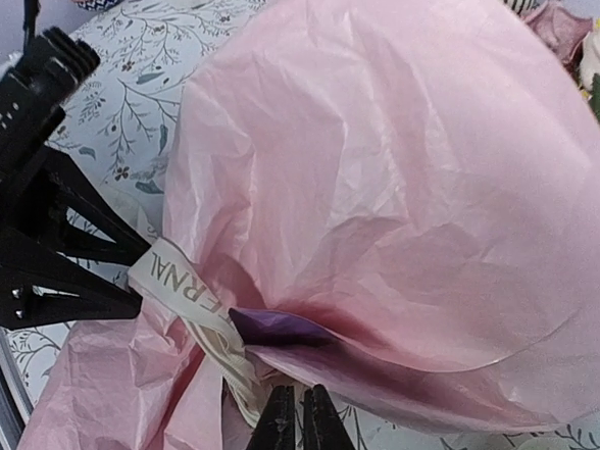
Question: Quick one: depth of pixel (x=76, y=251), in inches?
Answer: 7.0

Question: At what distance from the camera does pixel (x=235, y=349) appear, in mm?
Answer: 117

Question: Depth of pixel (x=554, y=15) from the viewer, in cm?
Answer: 14.3

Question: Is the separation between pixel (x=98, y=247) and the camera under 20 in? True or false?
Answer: true

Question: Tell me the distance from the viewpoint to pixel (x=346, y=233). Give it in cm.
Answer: 10.3

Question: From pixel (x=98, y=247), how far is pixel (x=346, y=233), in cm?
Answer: 15.4

